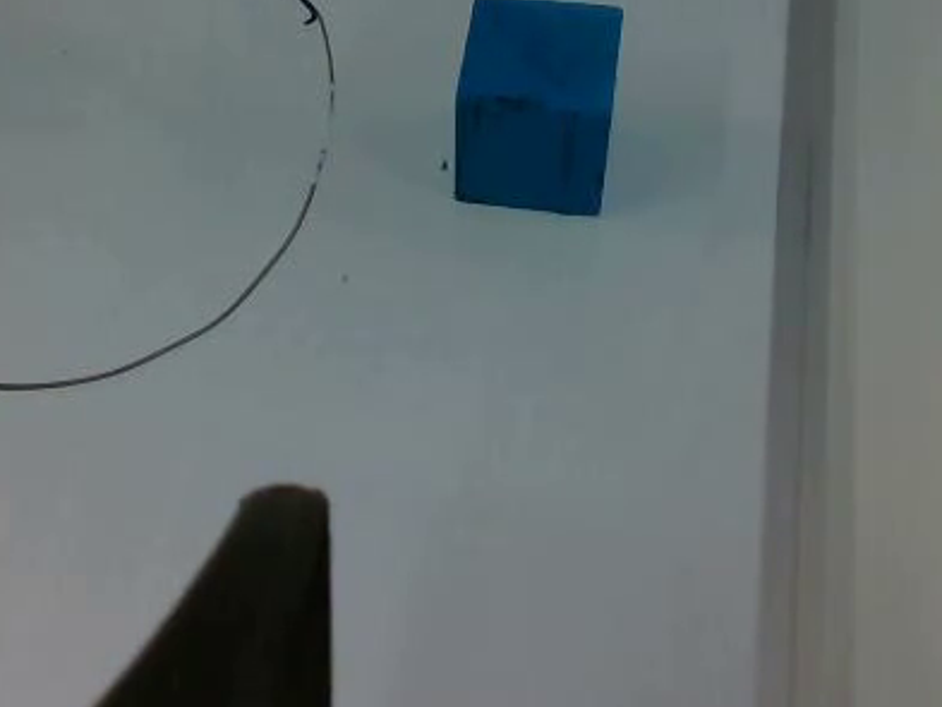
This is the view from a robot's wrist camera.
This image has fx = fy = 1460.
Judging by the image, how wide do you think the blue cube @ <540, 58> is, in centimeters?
4.6 centimeters

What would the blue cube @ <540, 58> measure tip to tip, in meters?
0.067 meters

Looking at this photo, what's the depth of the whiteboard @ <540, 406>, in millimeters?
431 millimeters

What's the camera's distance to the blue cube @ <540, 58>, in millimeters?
452 millimeters

